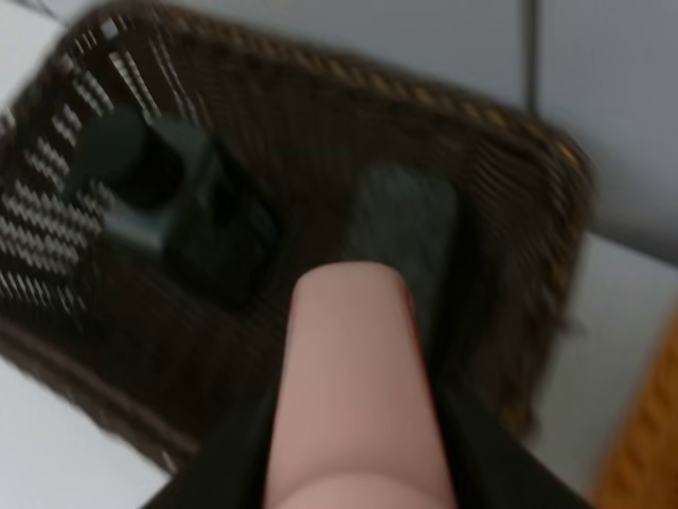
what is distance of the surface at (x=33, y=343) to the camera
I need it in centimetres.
35.5 cm
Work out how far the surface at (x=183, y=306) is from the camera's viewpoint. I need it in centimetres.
43.0 cm
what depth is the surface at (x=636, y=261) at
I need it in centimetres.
37.4 cm
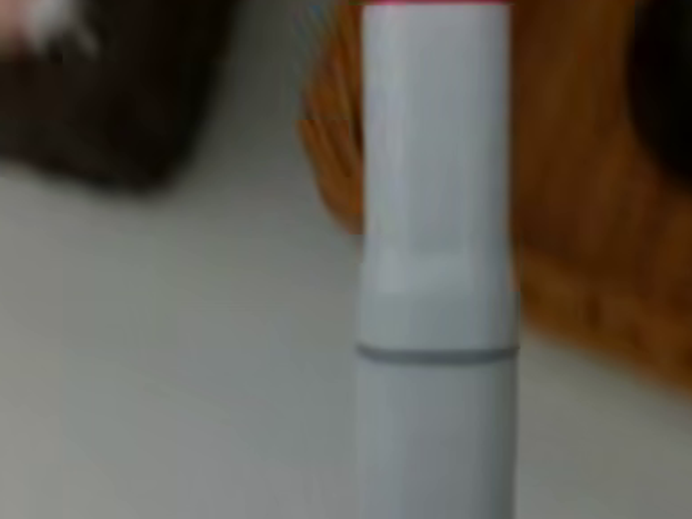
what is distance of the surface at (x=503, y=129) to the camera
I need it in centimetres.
9.9 cm
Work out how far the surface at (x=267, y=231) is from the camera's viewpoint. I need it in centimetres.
35.3 cm
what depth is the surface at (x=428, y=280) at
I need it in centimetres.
9.8 cm
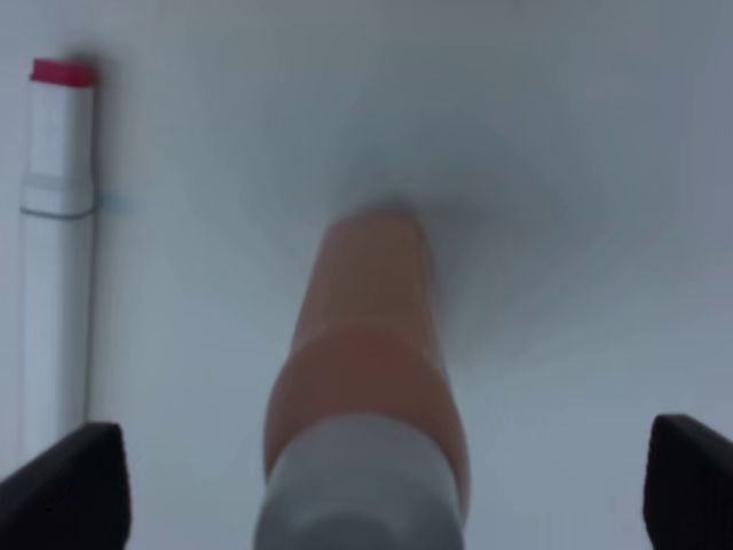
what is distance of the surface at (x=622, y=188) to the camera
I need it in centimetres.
20.2 cm
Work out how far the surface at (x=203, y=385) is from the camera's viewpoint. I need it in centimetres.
22.1 cm
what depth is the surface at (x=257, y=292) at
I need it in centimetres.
21.1 cm
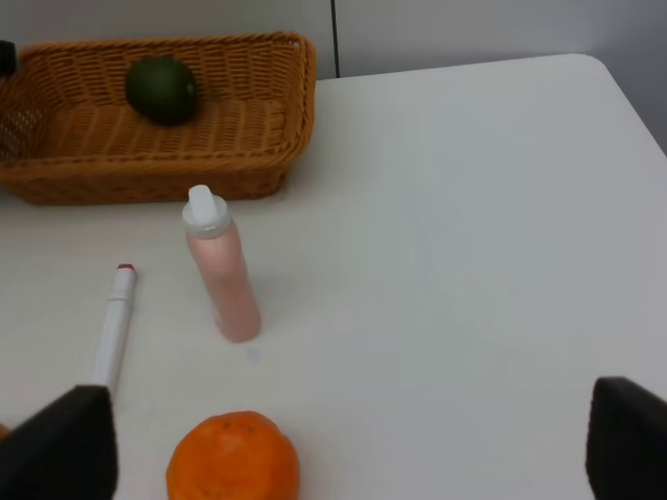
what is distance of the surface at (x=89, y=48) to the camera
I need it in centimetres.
62.6 cm
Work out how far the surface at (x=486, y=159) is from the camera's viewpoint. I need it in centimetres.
56.8 cm
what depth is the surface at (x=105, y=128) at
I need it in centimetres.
63.6 cm
